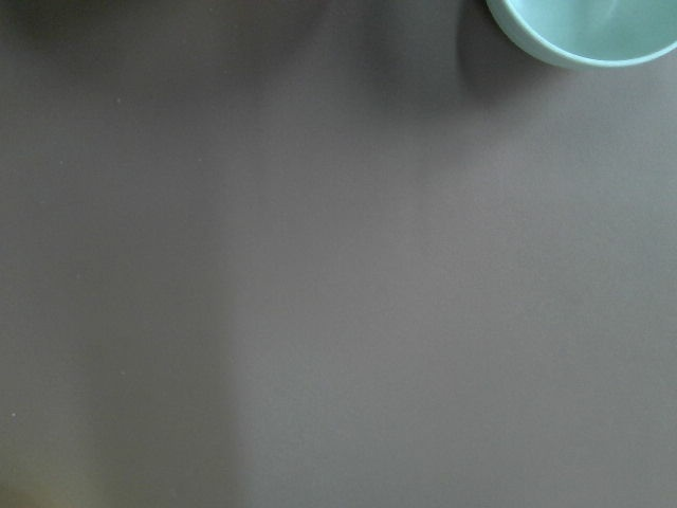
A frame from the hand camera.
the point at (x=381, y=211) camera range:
30.6 cm
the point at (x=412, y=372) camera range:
31.6 cm
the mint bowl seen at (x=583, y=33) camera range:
29.5 cm
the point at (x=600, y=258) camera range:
31.9 cm
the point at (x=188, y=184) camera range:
29.6 cm
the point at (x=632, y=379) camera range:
32.7 cm
